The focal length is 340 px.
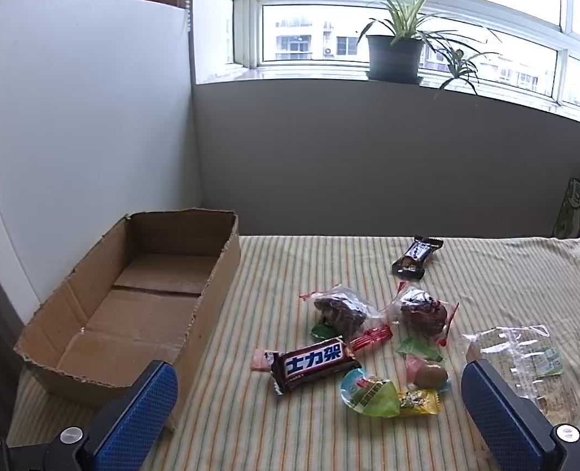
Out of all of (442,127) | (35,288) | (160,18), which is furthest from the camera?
(442,127)

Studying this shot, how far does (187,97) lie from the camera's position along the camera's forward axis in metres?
0.743

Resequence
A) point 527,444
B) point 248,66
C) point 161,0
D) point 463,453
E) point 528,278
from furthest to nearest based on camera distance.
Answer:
point 248,66
point 161,0
point 528,278
point 463,453
point 527,444

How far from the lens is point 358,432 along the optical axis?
0.729ft

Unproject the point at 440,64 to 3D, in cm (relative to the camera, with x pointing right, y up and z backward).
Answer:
(68.8, 83.1, -134.4)

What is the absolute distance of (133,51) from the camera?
47.5cm

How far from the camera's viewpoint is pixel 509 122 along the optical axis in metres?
0.736

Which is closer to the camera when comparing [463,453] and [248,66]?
[463,453]

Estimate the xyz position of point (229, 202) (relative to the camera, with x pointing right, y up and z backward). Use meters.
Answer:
(-0.166, 0.093, -0.917)

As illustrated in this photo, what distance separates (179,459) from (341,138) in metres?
0.762

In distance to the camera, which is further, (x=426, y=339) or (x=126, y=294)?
(x=126, y=294)

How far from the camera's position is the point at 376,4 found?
1.222m

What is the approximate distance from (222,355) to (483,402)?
0.259 metres

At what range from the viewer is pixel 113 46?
1.351ft

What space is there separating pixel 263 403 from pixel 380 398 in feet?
0.309

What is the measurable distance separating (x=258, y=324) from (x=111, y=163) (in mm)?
344

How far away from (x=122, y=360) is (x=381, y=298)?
0.283m

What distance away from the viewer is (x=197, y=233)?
428 mm

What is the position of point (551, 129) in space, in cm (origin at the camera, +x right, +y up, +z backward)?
(73.7, 32.8, -72.2)

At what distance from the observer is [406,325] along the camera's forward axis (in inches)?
12.79

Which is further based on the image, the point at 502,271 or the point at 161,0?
the point at 161,0

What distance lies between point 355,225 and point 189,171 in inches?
18.41

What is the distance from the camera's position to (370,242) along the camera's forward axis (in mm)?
459
